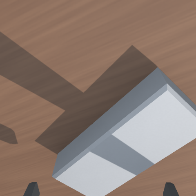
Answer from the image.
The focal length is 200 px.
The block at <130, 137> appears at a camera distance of 8.6 cm.
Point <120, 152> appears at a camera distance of 9.1 cm.
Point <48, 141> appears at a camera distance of 11.4 cm.
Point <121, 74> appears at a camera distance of 9.1 cm.
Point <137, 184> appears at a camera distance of 13.2 cm.
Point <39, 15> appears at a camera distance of 7.9 cm.
